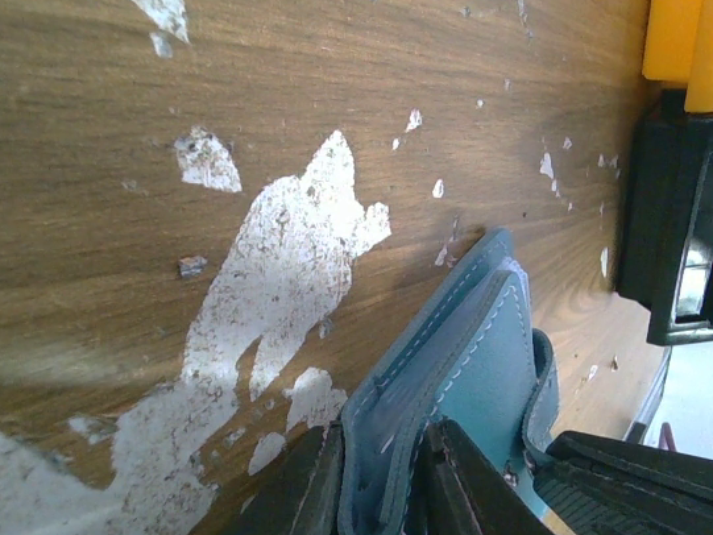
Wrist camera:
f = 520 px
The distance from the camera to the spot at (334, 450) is 8.6 cm.
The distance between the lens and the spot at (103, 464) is 6.3 cm.
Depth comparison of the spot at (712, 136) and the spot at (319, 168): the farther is the spot at (712, 136).
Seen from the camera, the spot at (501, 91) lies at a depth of 12.7 cm.
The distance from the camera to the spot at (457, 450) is 7.9 cm.
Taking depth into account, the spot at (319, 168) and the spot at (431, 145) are 3.4 cm apart.
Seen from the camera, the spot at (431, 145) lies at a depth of 10.7 cm.
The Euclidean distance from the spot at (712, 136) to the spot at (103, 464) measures 24.5 cm.
